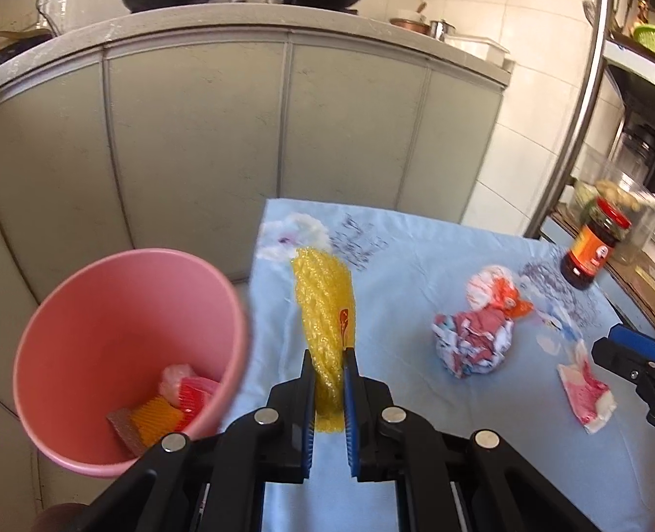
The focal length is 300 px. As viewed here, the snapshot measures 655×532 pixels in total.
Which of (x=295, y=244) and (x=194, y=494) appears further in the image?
(x=295, y=244)

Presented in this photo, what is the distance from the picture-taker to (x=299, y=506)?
13.1 cm

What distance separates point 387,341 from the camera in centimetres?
24.0

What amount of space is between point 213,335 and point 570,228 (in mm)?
607

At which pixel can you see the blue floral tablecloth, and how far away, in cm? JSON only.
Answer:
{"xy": [479, 409], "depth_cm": 19.6}

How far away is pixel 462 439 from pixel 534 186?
3.461ft

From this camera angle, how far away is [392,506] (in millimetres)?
137

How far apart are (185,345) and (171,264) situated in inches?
4.92

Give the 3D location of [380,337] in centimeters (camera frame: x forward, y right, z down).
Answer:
(24.2, 4.4, 5.9)

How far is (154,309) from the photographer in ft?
1.002

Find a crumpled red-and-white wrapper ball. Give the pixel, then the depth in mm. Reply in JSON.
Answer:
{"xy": [471, 342], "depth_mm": 204}

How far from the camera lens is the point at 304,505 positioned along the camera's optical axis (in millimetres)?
133

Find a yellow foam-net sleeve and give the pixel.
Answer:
[325, 312]

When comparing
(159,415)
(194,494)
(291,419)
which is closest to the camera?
(194,494)

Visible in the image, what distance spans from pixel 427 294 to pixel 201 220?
61.5cm

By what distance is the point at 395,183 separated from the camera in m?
0.908

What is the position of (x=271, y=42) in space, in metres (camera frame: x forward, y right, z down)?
(0.508, -0.118, -0.480)

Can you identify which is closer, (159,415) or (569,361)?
(569,361)

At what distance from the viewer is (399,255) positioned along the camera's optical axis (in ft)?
1.081

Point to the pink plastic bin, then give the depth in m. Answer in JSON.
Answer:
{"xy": [87, 322], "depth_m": 0.250}

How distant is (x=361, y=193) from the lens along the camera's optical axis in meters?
0.880
